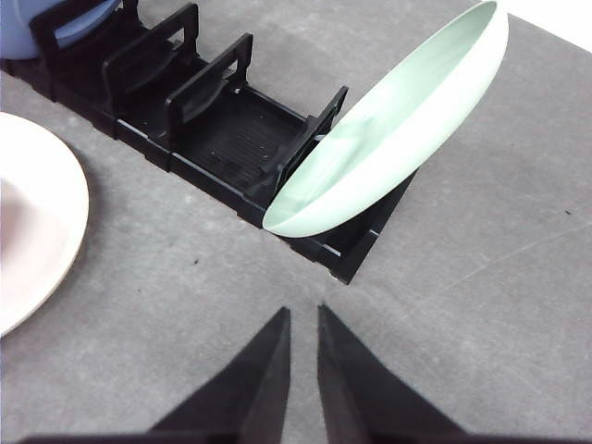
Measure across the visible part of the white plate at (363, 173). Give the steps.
Real size ≈ 16.1 cm
Edge pixels: (286, 236), (506, 16)
Apparent size = sqrt((506 - 286)^2 + (236 - 16)^2) = 311 px
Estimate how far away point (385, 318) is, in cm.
31.8
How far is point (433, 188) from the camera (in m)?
0.391
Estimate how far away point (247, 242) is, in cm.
33.0
